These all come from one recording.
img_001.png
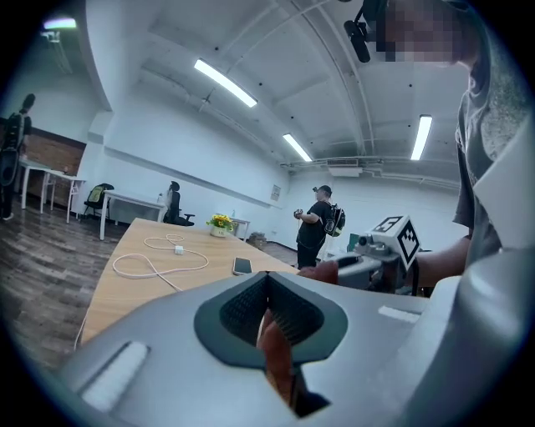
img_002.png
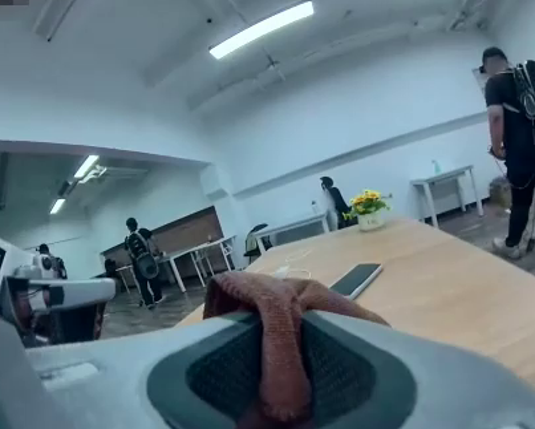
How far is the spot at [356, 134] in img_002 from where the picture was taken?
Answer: approx. 2.75 m
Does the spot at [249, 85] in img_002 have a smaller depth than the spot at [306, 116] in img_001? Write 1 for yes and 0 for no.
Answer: 0
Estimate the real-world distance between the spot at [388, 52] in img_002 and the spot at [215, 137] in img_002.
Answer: approx. 3.33 m
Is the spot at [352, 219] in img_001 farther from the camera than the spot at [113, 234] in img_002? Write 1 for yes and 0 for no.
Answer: 0
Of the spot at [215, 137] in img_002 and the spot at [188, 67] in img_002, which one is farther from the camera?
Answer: the spot at [215, 137] in img_002
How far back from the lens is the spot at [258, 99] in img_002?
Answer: approx. 3.18 m
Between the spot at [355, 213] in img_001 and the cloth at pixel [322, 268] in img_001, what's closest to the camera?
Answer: the cloth at pixel [322, 268] in img_001
